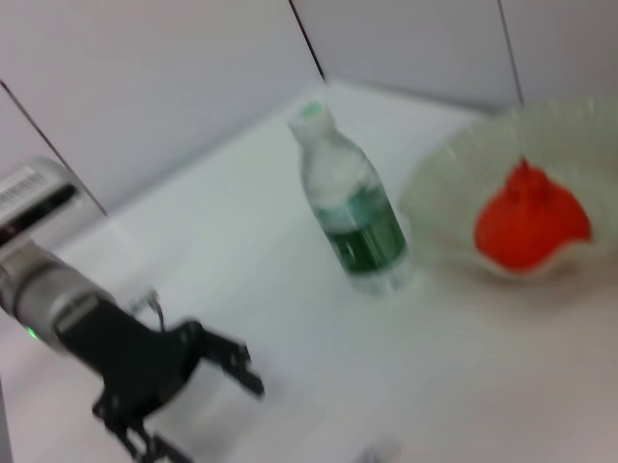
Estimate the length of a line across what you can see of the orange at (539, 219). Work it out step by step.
Actual size ≈ 7.7 cm
Opposite edges: (504, 267), (564, 188)
Size in the image = √((564 - 504)² + (267 - 188)²) = 99 px
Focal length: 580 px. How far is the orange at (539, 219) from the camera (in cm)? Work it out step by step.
Depth = focal length × actual size / size in the image = 580 × 7.7 / 99 = 45.1 cm
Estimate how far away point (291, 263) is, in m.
0.589
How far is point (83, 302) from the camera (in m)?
0.430
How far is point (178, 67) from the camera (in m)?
0.845
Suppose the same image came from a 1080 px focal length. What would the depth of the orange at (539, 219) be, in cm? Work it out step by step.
Depth = focal length × actual size / size in the image = 1080 × 7.7 / 99 = 84.0 cm
